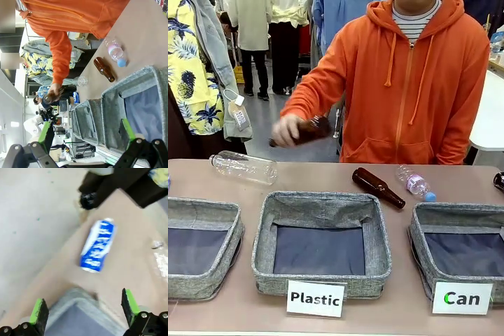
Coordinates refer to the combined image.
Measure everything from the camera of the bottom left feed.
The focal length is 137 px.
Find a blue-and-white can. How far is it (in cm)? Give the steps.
Location: (98, 245)
Edge pixels: (87, 271), (108, 218)
Apparent size = √((108 - 87)² + (271 - 218)²) = 57 px
True size ≈ 14.1 cm
Depth = focal length · true size / apparent size = 137 · 14.1 / 57 = 33.9 cm
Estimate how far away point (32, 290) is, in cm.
33.7
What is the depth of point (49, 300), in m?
0.34
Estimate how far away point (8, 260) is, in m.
1.13
